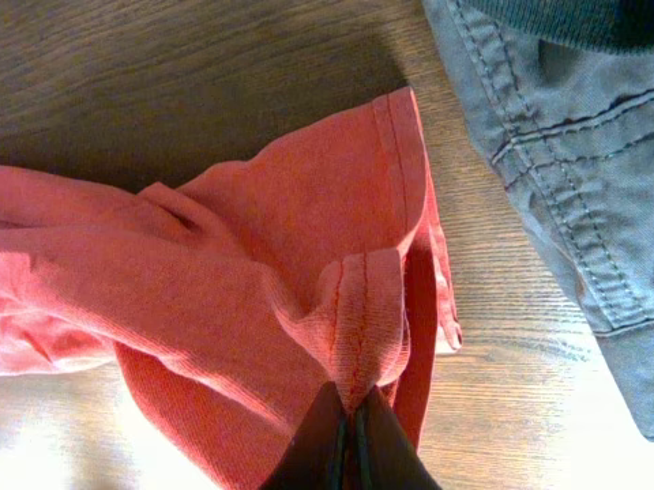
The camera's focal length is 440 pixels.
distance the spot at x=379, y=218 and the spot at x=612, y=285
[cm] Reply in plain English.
Straight line: 9.7 centimeters.
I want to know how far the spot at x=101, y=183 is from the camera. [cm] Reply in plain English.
Roughly 27.1 centimeters from the viewpoint.
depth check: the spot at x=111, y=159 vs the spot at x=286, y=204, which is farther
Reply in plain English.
That's the spot at x=111, y=159.
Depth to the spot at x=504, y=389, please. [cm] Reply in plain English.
Its depth is about 23.6 centimeters.
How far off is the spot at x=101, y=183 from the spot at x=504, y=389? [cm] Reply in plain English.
The distance is about 26.2 centimeters.
